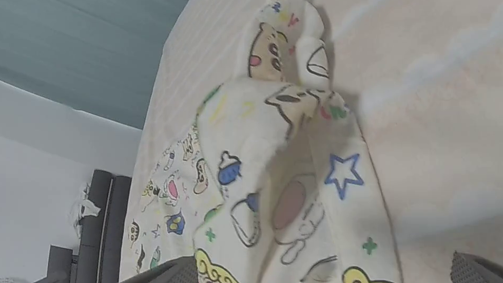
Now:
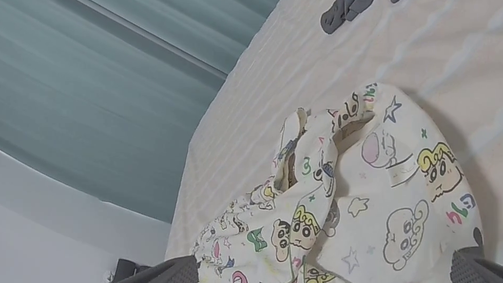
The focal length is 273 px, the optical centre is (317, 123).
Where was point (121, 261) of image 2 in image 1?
[96, 172]
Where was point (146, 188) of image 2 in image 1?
[121, 94]
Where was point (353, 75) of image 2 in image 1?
out of view
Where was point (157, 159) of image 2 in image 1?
[133, 62]
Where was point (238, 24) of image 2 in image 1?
out of view
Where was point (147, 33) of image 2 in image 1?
out of view
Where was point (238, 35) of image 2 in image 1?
out of view
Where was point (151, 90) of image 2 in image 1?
out of view
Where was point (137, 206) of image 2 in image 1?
[112, 113]
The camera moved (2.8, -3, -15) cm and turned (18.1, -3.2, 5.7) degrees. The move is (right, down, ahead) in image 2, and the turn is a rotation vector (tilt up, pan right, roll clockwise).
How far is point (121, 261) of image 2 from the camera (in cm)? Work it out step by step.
Match in image 1: (96, 172)
Lens distortion: too large to triangulate
Estimated depth ≈ 178.9 cm
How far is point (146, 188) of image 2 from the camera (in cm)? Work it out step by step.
Match in image 1: (121, 94)
Lens distortion: too large to triangulate
Estimated depth ≈ 201.2 cm
